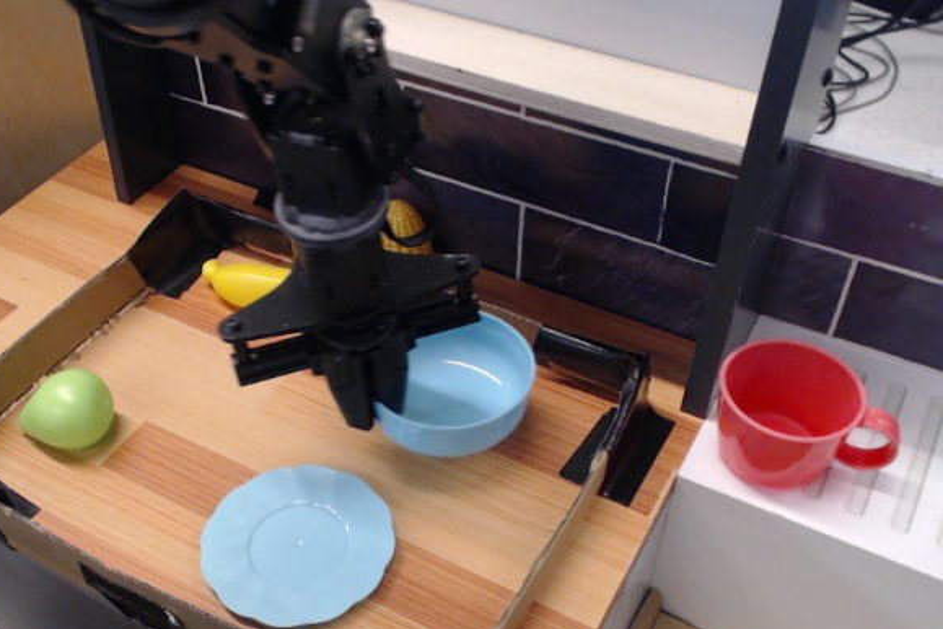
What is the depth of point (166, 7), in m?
0.220
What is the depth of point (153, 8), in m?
0.220
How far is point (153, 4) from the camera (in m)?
0.217
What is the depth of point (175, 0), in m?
0.217
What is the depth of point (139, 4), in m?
0.217
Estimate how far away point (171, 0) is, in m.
0.217
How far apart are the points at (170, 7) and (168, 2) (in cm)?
0.2
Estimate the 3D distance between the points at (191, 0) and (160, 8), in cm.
0.7
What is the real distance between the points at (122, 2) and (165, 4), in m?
0.010
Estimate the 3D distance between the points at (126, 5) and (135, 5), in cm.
0.3
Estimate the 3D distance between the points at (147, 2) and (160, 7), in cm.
0.3
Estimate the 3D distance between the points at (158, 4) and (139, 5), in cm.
0.5
